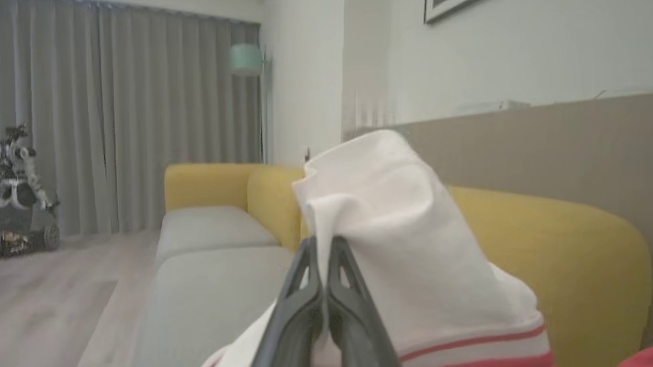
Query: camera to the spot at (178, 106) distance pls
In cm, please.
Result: It's about 331 cm away.
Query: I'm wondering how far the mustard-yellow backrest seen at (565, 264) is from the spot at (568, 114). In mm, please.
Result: Around 435 mm, point to point.
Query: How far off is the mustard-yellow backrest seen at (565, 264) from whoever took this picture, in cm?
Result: That's 49 cm.
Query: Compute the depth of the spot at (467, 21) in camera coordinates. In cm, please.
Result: The camera is 140 cm from the spot at (467, 21).
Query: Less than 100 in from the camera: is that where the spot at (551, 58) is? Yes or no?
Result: Yes
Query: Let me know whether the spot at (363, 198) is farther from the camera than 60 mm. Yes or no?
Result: Yes
